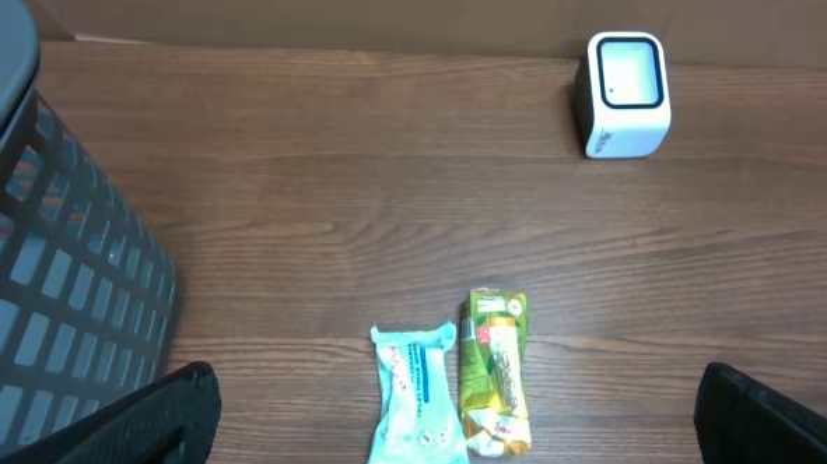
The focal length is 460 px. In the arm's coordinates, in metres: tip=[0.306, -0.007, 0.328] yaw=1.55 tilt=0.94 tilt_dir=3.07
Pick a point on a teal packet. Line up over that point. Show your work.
Teal packet: at (417, 449)
Where the gripper would land: (417, 443)
Offset right in the picture ≈ 0.000 m
Offset up in the picture ≈ -0.004 m
Picture right, in the arm's axes = (cos(yaw), sin(yaw)) = (cos(1.55), sin(1.55)) = (0.021, 1.000)
Picture up, in the arm's axes = (-sin(yaw), cos(yaw)) = (-1.000, 0.021)
Move = offset right * picture right + offset up * picture up = 0.000 * (0.021, 1.000) + (-0.004) * (-1.000, 0.021) = (0.004, 0.000) m
Target = tip + move = (0.306, -0.007) + (0.004, 0.000) = (0.310, -0.007) m
Length of the move = sqrt(0.004^2 + 0.000^2) = 0.004 m
Lined up before moving (within 0.02 m)? 0.004 < 0.02, so yes
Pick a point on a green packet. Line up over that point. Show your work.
Green packet: at (496, 309)
Where the gripper would land: (417, 443)
Offset right in the picture ≈ 0.064 m
Offset up in the picture ≈ 0.107 m
Picture right, in the arm's axes = (cos(yaw), sin(yaw)) = (cos(1.55), sin(1.55)) = (0.021, 1.000)
Picture up, in the arm's axes = (-sin(yaw), cos(yaw)) = (-1.000, 0.021)
Move = offset right * picture right + offset up * picture up = 0.064 * (0.021, 1.000) + 0.107 * (-1.000, 0.021) = (-0.106, 0.066) m
Target = tip + move = (0.306, -0.007) + (-0.106, 0.066) = (0.200, 0.059) m
Length of the move = sqrt((-0.106)^2 + 0.066^2) = 0.125 m
Lined up before moving (within 0.02 m)? 0.125 >= 0.02, so no
